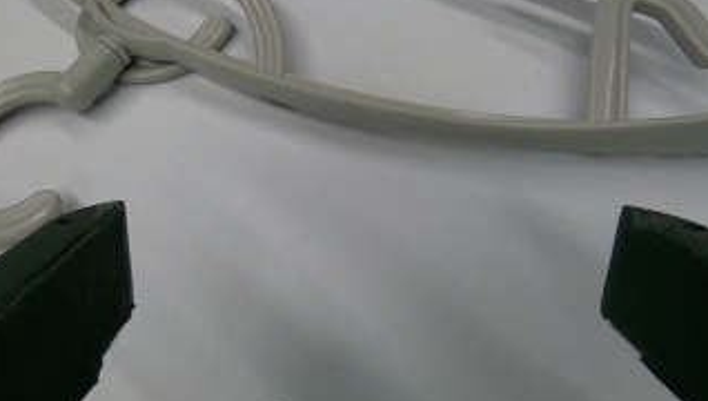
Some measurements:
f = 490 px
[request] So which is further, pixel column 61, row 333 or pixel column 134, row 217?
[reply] Pixel column 134, row 217.
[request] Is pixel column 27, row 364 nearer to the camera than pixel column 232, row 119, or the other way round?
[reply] Pixel column 27, row 364.
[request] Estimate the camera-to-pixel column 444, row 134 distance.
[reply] Around 15.6 cm.
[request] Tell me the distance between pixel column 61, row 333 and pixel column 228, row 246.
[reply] Around 7.7 cm.
